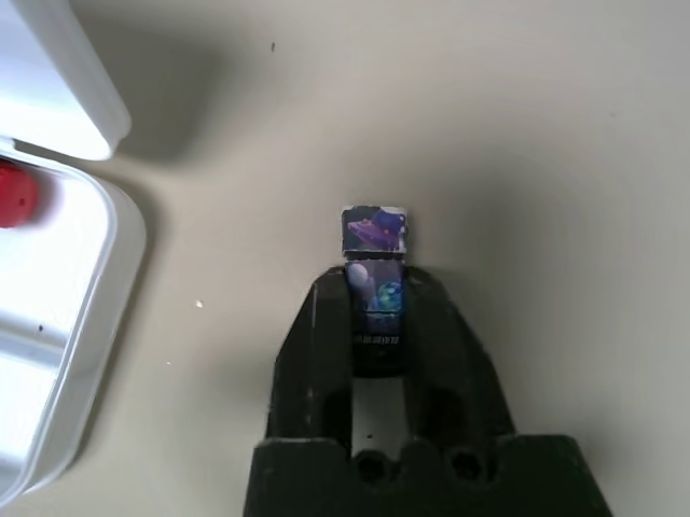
[request] Estimate the distance that separates pixel [97, 357] and pixel [66, 209]. (Unit: centimeters)
[reply] 4.1
[request] Please determine how far apart pixel [212, 428] and pixel [88, 415] are. (Unit: centimeters)
[reply] 3.3
[request] Checking: how far is pixel [123, 130] from my camera right now? (Unit: centimeters)
[reply] 9.4
